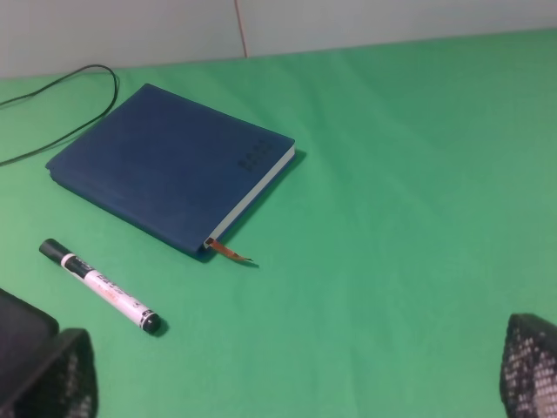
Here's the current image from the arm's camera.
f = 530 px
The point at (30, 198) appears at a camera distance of 53.5 centimetres.
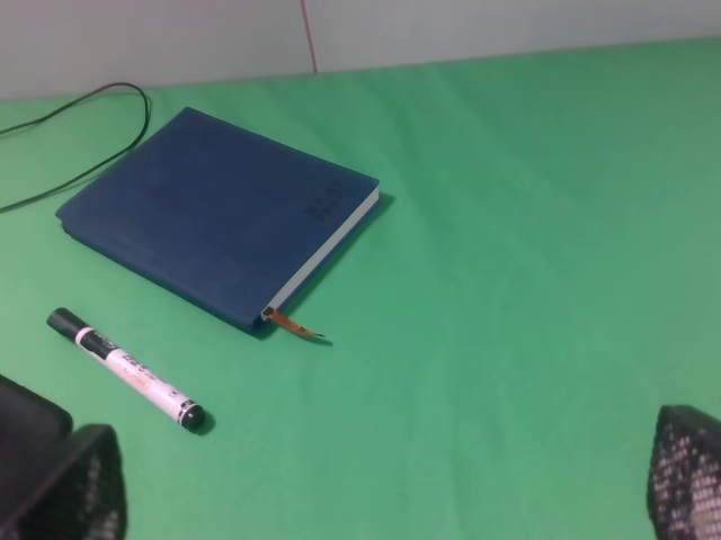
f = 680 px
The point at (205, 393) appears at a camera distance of 43.2 centimetres.
